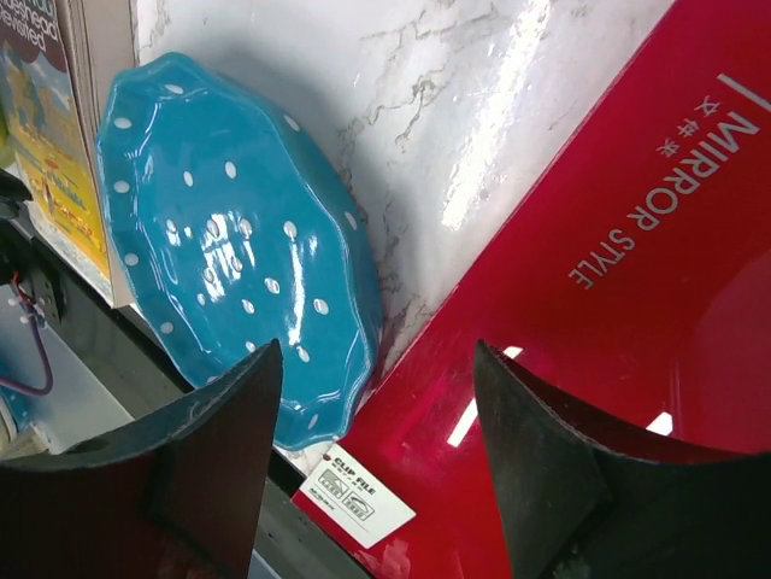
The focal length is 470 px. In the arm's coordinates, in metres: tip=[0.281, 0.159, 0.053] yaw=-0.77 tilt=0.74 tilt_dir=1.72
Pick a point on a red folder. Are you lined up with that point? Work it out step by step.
Red folder: pixel (627, 278)
Going straight down, the gripper lands at: (425, 319)
Error right in the image ~ 0.061 m
Error up in the image ~ 0.032 m
Image right, in the arm's axes = (cos(yaw), sin(yaw)) = (cos(-0.77), sin(-0.77)) = (0.718, -0.696)
Image up, in the arm's axes = (-sin(yaw), cos(yaw)) = (0.696, 0.718)
Move = error right * image right + error up * image up = 0.061 * (0.718, -0.696) + 0.032 * (0.696, 0.718) = (0.066, -0.019) m
Goal = tip + move = (0.281, 0.159) + (0.066, -0.019) = (0.347, 0.140) m
Length of the move = sqrt(0.066**2 + (-0.019)**2) = 0.069 m
Lined up (within 0.02 m)? 0.069 >= 0.02, so no
